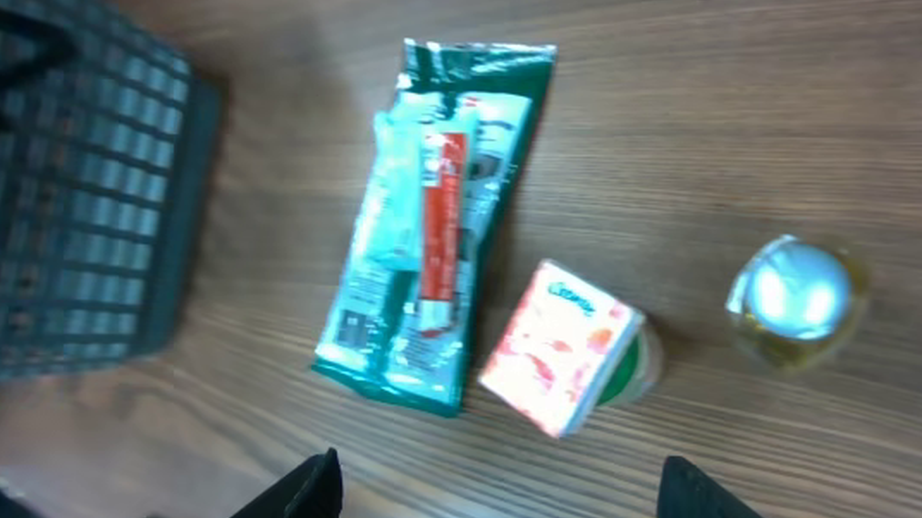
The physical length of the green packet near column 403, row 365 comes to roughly 29.9 centimeters.
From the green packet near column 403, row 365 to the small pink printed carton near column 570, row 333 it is 19.8 centimeters.
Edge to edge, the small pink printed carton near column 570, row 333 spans 5.6 centimeters.
